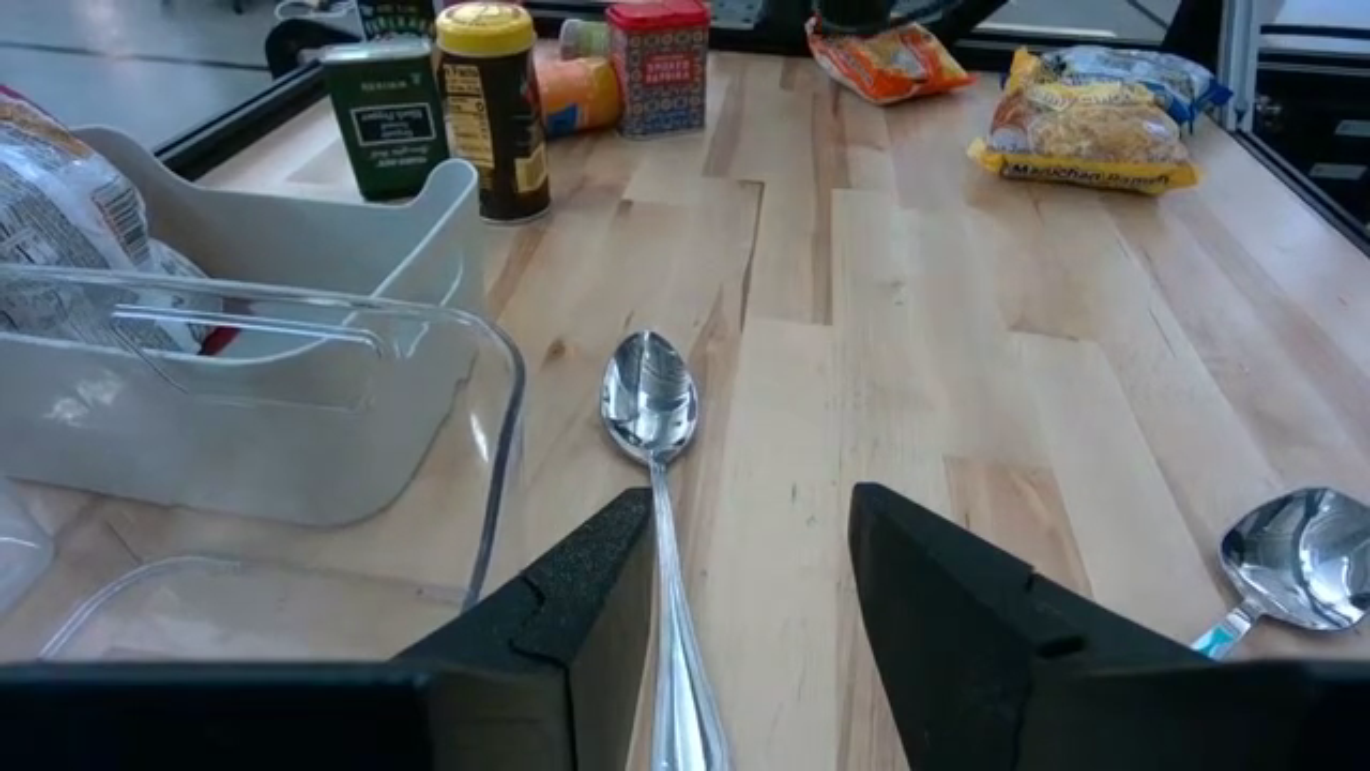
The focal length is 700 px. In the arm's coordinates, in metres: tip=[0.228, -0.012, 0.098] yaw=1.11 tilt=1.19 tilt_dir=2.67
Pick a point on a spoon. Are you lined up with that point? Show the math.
Spoon: at (1296, 547)
Going straight down, the gripper lands: below the picture
Error right in the picture ≈ 0.194 m
Error up in the picture ≈ 0.067 m
Picture right, in the arm's axes = (cos(yaw), sin(yaw)) = (cos(1.11), sin(1.11)) = (0.445, 0.896)
Picture up, in the arm's axes = (-sin(yaw), cos(yaw)) = (-0.896, 0.445)
Move = error right × picture right + error up × picture up = 0.194 × (0.445, 0.896) + 0.067 × (-0.896, 0.445) = (0.026, 0.204) m
New position = tip + move = (0.228, -0.012) + (0.026, 0.204) = (0.254, 0.192) m
Length of the move = √(0.026² + 0.204²) = 0.206 m
Lined up (within 0.02 m)? 0.206 ≥ 0.02, so no
